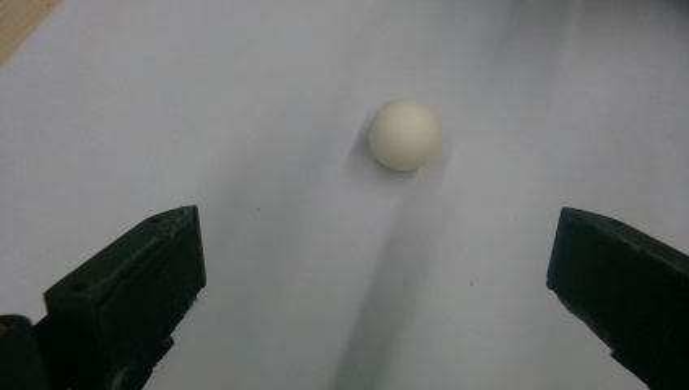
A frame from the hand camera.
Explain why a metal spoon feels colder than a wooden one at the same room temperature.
Metal conducts heat away from your hand faster than wood does.
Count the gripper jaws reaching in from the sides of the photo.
Two
Please tell me the depth of point (491, 283) as seen from the camera. Report lengths in metres.
roughly 0.188 m
How far off is point (606, 129) from whoever took this picture in metres?
roughly 0.218 m
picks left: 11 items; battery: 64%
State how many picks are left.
11 items
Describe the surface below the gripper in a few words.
A plain, smooth white surface
Relative to the camera, is point (530, 28) farther off than the ball @ (405, 134)? Yes or no?
yes
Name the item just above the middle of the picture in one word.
Ball
